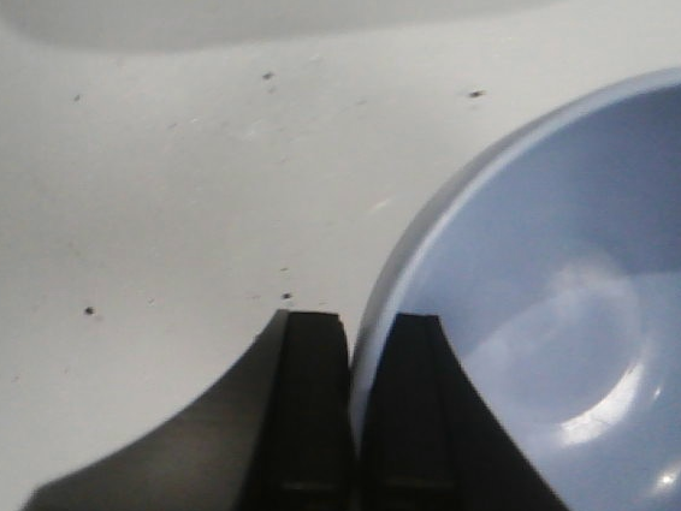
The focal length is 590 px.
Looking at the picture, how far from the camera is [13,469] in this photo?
0.245 m

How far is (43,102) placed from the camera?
241 millimetres

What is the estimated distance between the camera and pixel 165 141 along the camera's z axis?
243 mm

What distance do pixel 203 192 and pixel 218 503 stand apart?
194 mm

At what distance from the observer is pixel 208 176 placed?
24.4 centimetres

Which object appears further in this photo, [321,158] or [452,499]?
[321,158]

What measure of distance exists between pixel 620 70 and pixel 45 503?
26.3 centimetres

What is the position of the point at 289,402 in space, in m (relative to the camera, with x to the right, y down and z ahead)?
(-0.007, 0.022, 0.089)

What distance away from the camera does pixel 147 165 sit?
9.58 inches

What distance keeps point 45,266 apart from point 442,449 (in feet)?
0.693

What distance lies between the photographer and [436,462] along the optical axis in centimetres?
7.7

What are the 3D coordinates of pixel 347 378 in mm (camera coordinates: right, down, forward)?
(1, 20, 96)

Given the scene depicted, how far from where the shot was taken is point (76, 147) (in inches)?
9.53

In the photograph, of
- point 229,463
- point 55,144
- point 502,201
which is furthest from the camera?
point 55,144

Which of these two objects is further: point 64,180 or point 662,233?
point 64,180

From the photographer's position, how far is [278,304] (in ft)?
0.807

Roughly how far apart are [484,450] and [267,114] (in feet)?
0.626

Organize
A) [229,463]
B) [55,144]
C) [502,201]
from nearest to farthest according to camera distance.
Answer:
[229,463]
[502,201]
[55,144]

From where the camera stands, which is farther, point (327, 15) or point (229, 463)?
point (327, 15)

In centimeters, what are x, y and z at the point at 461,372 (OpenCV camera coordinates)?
(2.0, 1.9, 9.8)

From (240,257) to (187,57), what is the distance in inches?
3.37

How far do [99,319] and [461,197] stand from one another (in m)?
0.172

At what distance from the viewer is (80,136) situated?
242 mm
